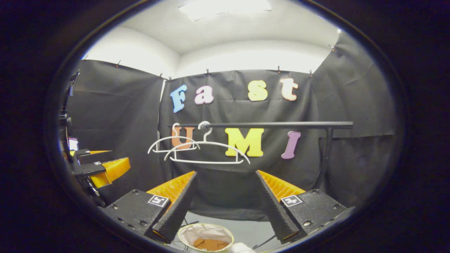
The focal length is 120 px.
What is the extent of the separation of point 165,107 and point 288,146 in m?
1.45

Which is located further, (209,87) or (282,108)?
(209,87)

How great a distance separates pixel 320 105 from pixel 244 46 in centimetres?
196.6

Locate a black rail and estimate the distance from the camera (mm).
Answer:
(267, 124), 281 mm

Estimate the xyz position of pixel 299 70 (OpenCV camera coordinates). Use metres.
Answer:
(0.906, -0.824, 0.986)

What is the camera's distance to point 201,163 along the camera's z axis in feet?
3.34

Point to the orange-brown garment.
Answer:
(210, 243)

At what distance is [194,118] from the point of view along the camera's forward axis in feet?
3.73

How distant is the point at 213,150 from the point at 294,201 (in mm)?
974

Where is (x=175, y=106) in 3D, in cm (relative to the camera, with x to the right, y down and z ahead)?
(-59.9, -30.0, 122.5)

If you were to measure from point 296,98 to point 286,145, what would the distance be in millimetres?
533

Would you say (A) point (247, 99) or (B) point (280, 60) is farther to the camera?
(B) point (280, 60)

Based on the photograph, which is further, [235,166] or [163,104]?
[163,104]

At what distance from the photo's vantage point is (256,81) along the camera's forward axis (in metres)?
1.06

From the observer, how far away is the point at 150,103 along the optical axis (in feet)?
3.60

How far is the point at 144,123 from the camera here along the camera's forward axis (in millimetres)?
1016

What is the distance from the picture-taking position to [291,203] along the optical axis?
0.07m

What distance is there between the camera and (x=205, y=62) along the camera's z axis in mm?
1817

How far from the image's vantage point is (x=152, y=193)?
0.273 ft
